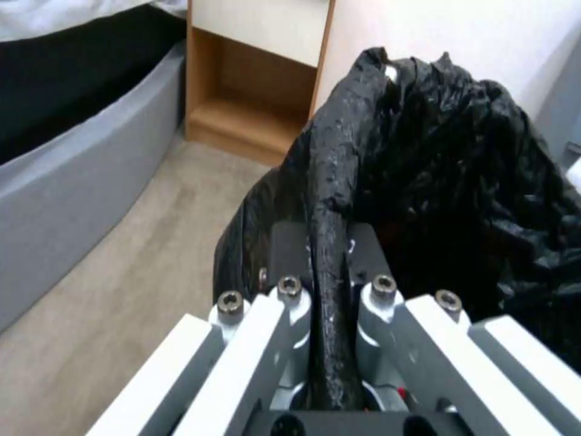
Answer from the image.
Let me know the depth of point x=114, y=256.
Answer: Estimated at 617 mm.
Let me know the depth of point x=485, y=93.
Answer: Estimated at 188 mm.
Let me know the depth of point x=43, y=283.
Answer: Estimated at 515 mm.
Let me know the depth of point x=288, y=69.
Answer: Estimated at 1135 mm.
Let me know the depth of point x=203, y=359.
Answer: Estimated at 75 mm.
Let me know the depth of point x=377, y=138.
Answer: Estimated at 168 mm.
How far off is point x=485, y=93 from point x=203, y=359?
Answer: I get 204 mm.
